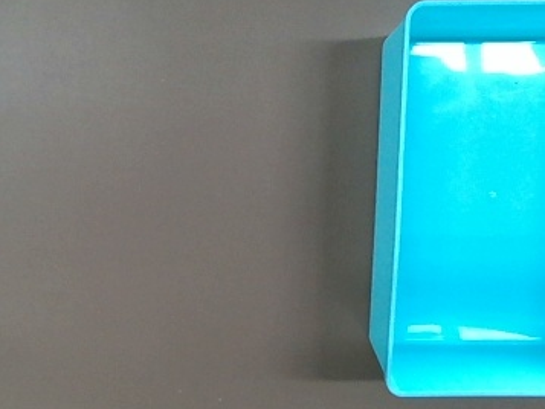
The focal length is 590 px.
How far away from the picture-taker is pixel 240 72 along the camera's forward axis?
56.7 centimetres

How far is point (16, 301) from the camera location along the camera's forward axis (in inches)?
22.49

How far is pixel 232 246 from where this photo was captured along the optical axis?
0.585 m

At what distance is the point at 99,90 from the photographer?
0.557 m

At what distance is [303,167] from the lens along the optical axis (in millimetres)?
582

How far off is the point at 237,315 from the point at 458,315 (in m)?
0.220

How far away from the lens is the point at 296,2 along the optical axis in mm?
565

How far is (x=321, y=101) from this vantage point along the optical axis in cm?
57.7

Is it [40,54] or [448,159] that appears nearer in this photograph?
[40,54]

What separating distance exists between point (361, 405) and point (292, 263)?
167 millimetres

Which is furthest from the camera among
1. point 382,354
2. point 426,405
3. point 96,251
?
point 426,405

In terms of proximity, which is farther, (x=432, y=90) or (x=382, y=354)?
(x=432, y=90)

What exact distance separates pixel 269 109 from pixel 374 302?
21.3 centimetres

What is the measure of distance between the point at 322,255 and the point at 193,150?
164mm

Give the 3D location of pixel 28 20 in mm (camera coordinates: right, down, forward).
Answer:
(-231, -174, 544)

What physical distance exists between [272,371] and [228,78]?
296mm

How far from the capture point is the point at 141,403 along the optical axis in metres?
0.594

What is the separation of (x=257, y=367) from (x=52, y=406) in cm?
22.0

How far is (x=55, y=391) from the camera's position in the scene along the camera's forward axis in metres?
0.585

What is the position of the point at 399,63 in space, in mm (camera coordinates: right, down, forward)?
(100, -112, 497)

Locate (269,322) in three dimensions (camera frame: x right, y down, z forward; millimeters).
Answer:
(-4, 120, 596)

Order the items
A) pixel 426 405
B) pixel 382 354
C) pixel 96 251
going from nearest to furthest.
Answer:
pixel 382 354
pixel 96 251
pixel 426 405

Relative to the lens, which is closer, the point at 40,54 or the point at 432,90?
the point at 40,54
